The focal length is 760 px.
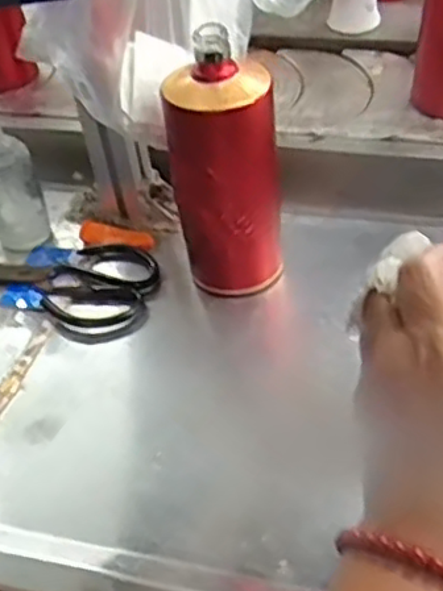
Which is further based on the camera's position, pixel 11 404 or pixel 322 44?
pixel 322 44

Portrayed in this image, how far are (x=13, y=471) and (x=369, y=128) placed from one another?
0.484 m

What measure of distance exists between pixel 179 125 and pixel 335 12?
46.4 cm

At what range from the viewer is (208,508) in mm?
495

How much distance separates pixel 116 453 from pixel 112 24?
312mm

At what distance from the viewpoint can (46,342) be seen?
0.630 m

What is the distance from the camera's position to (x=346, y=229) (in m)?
0.709

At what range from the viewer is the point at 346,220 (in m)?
0.722

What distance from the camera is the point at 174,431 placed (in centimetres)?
54.7

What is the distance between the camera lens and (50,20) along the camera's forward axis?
21.76 inches

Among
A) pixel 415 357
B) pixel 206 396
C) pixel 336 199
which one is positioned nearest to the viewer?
pixel 415 357

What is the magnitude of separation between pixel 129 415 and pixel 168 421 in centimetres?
3.1

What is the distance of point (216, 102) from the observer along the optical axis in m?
0.554

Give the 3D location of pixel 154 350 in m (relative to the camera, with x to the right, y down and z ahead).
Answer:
(-0.054, 0.045, 0.610)

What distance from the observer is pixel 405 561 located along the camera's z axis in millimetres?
290

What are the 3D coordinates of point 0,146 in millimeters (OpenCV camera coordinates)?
(-198, -133, 698)

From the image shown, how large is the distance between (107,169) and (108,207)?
4.2 cm

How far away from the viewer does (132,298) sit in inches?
25.68

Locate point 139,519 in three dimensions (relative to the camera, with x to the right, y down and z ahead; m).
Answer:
(-0.055, 0.149, 0.494)

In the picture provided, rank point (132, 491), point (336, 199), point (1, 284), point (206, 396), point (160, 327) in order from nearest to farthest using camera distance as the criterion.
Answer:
point (132, 491)
point (206, 396)
point (160, 327)
point (1, 284)
point (336, 199)

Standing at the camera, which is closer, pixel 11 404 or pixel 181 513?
pixel 181 513

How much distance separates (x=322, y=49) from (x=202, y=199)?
1.339 ft

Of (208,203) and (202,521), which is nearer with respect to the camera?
(202,521)
